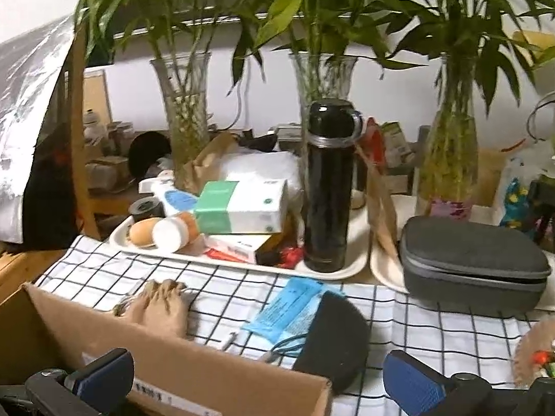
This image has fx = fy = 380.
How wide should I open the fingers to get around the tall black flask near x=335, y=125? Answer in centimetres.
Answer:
6.2 cm
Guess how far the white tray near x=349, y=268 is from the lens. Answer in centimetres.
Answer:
55.6 cm
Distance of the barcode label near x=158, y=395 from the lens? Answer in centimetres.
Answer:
25.9 cm
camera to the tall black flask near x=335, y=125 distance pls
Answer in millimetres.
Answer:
441 mm
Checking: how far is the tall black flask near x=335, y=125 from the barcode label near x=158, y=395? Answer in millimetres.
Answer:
358 mm
